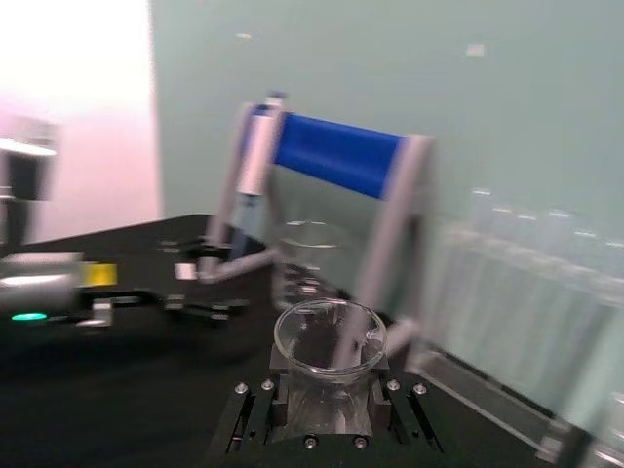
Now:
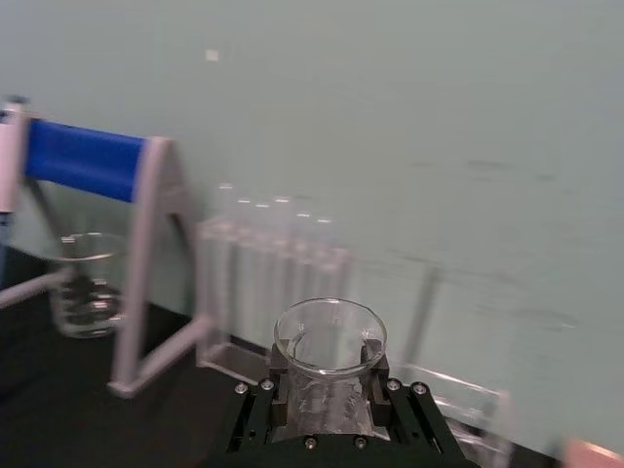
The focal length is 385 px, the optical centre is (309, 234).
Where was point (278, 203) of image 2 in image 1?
[551, 217]
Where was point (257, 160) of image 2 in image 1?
[513, 165]
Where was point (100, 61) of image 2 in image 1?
[346, 59]
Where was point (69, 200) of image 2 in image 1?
[288, 187]
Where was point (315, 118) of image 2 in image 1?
[610, 121]
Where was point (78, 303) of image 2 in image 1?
[299, 286]
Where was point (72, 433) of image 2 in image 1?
hidden
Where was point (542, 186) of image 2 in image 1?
out of view
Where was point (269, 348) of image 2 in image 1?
[481, 369]
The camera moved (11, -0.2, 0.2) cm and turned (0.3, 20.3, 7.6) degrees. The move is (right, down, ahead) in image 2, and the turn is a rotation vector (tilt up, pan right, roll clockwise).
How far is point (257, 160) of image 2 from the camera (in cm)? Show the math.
Match in image 1: (513, 165)
Lens distortion: small
Corrected for the turn = (513, 165) rotated by (-0.3, -20.3, -7.6) degrees = (352, 159)
Disparity in x = 352 − 257 = 95 px
Pixels from centre = 352 − 309 = 43 px
Depth = (focal length × move right − pixels from centre × move ahead) / disparity = (385 × 11 − 43 × 0.2) / 95 = (4235 − 8.6) / 95 = 4226.4 / 95 = 44.5 cm
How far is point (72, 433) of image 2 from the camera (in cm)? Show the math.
Match in image 1: hidden, so can't triangulate
Depth by eye ≈ 36.6 cm
